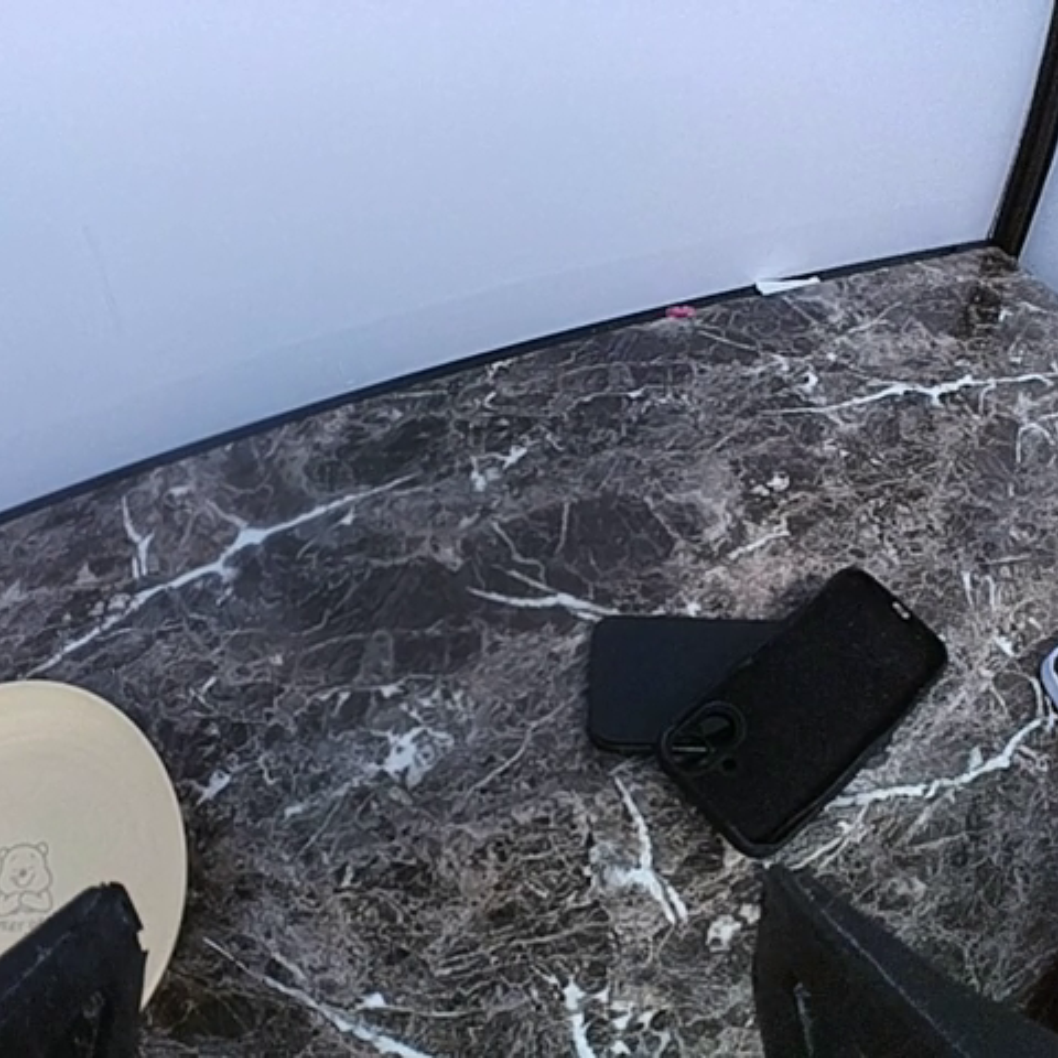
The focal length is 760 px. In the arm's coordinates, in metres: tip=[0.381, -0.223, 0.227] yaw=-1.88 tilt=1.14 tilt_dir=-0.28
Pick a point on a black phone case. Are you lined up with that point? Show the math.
Black phone case: pixel (649, 662)
Where the gripper would land if lowered straight down: (484, 1029)
Error right in the image ~ 0.084 m
Error up in the image ~ 0.159 m
Image right, in the arm's axes = (cos(yaw), sin(yaw)) = (cos(-1.88), sin(-1.88)) = (-0.304, -0.953)
Image up, in the arm's axes = (-sin(yaw), cos(yaw)) = (0.953, -0.304)
Move = error right * image right + error up * image up = 0.084 * (-0.304, -0.953) + 0.159 * (0.953, -0.304) = (0.126, -0.128) m
New position = tip + move = (0.381, -0.223) + (0.126, -0.128) = (0.507, -0.351) m
Distance to move = sqrt(0.126**2 + (-0.128)**2) = 0.180 m
Lined up (within 0.02 m)? 0.180 >= 0.02, so no
